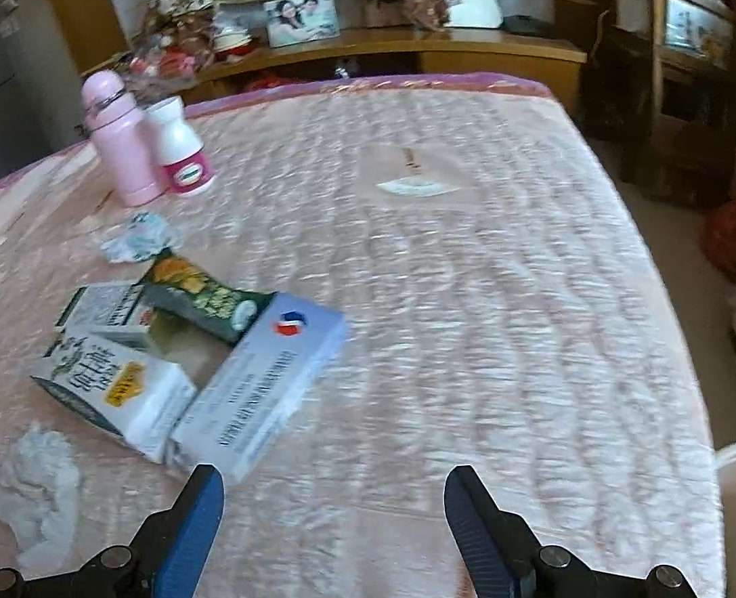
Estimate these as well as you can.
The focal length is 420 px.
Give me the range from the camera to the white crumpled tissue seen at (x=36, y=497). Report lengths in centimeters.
Its depth is about 16.5 cm.
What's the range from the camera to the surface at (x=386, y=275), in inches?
Estimated at 11.1 in.
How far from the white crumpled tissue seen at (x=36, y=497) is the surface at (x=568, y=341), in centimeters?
Estimated: 32.9 cm.
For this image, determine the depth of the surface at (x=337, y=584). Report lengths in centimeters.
I'd say 14.6 cm.
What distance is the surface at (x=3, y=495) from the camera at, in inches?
Somewhere near 6.4 in.
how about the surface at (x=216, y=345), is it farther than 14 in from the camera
No.
